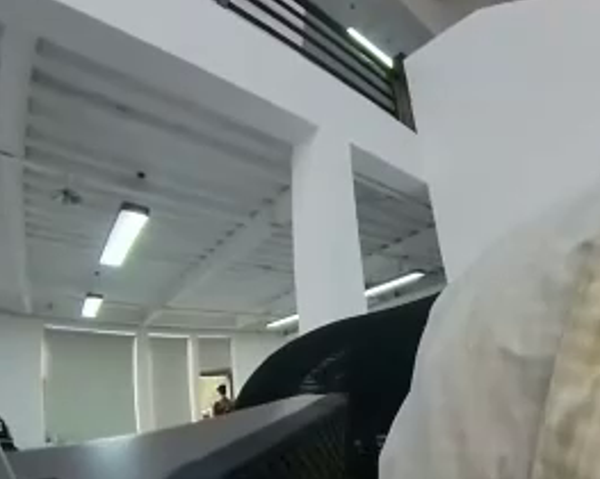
From where the picture was taken, the surface at column 325, row 311 is about 1.44 m away.
Seen from the camera, the surface at column 176, row 293 lies further off than the surface at column 507, row 167 by about 2.89 m.
The surface at column 274, row 87 lies at roughly 1.70 m from the camera.
The distance from the camera to the surface at column 503, row 169 is 1.80 m.
The vector from the surface at column 569, row 1 to the surface at column 325, row 311 has a length of 2.58 m.
